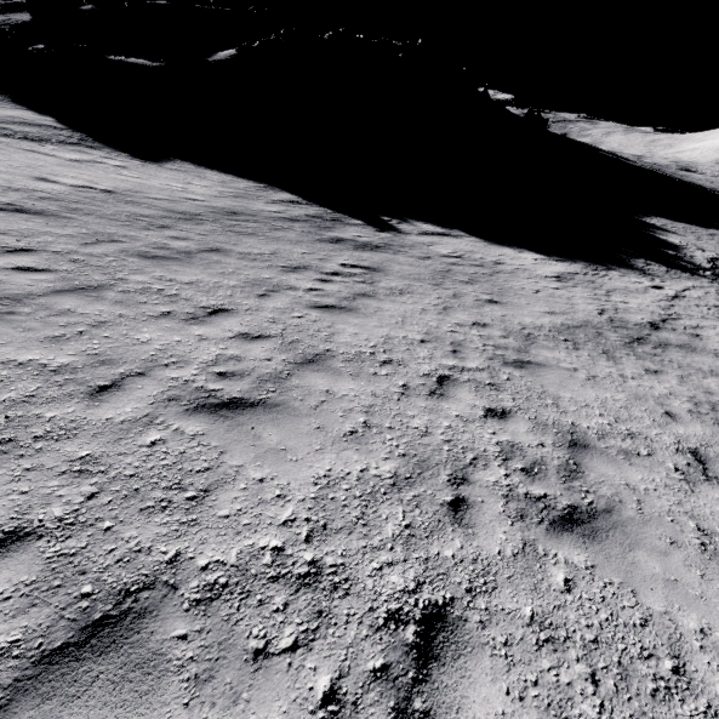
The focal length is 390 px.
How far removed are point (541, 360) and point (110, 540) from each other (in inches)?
320

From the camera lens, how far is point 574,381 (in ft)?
25.7

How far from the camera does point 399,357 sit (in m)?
6.99

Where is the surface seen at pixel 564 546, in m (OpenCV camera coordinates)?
(2.05, 1.87, 3.92)

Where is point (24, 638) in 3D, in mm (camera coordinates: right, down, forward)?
(-2003, 1666, 2289)

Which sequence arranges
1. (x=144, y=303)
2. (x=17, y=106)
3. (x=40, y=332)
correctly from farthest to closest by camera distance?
1. (x=17, y=106)
2. (x=144, y=303)
3. (x=40, y=332)

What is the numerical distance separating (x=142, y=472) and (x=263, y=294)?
5.28 m

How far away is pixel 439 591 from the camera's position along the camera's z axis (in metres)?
3.18

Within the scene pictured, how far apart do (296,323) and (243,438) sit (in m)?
3.42

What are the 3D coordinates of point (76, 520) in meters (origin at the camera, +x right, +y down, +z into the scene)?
(-2.20, 1.25, 2.99)

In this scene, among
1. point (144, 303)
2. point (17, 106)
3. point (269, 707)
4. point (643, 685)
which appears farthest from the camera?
point (17, 106)

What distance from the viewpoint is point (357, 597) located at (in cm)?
298

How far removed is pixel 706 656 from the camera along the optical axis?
321 cm

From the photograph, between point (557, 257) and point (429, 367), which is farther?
point (557, 257)

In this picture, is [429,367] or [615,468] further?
[429,367]

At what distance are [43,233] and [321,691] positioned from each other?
10.2m

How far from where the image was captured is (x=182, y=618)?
2.58m

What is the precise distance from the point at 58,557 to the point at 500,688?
3.21 meters

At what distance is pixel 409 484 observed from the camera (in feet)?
13.8

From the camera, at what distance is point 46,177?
13.0 metres

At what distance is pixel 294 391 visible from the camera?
17.3ft

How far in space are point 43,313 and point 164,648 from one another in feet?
17.1

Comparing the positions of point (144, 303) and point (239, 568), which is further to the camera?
point (144, 303)
